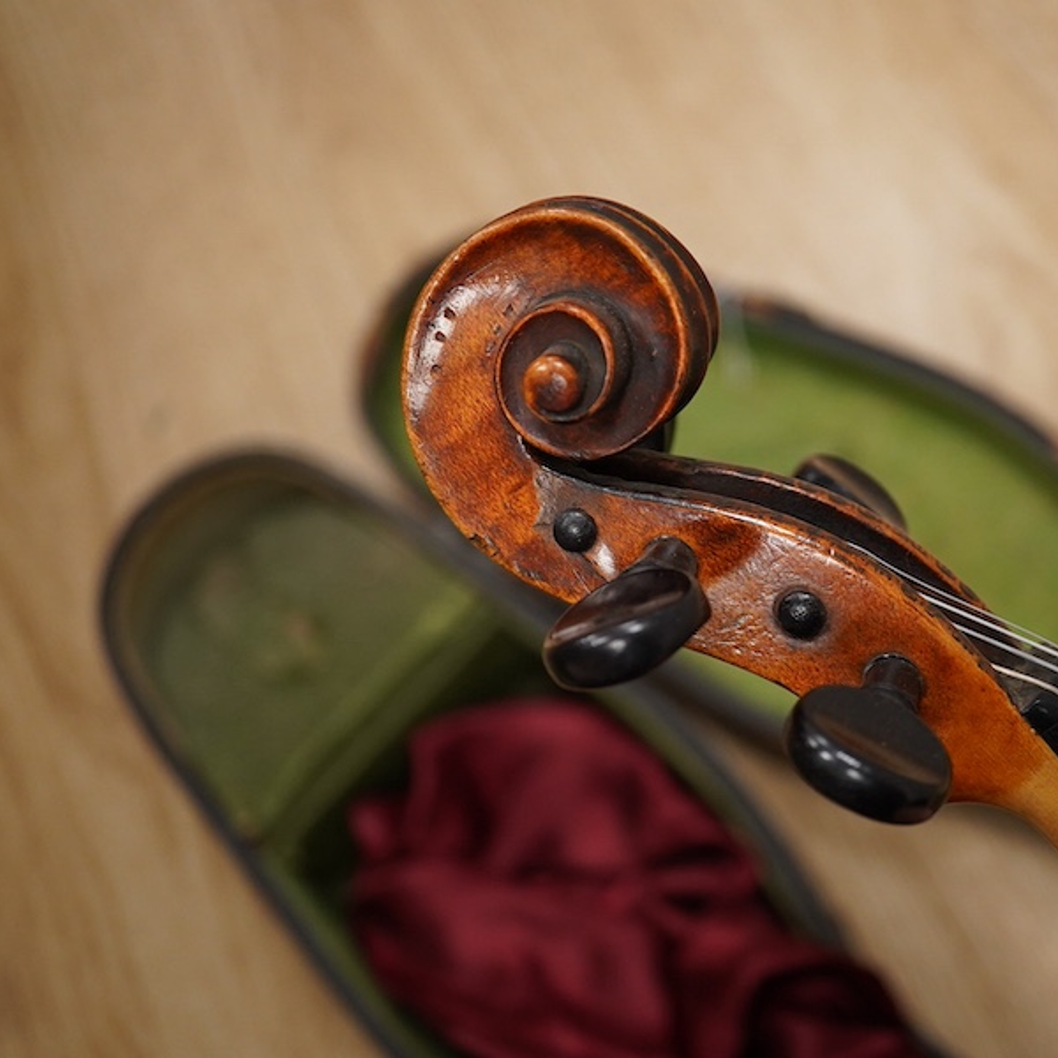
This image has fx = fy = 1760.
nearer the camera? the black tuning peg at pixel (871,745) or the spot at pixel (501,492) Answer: The black tuning peg at pixel (871,745)
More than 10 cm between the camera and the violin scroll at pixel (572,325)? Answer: Yes
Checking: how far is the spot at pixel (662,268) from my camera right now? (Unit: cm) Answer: 23.9 cm
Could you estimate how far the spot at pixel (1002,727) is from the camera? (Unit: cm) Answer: 26.0 cm
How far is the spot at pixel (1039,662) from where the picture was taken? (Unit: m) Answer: 0.265 m
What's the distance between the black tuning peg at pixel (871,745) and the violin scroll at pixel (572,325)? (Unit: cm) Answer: 7.2 cm
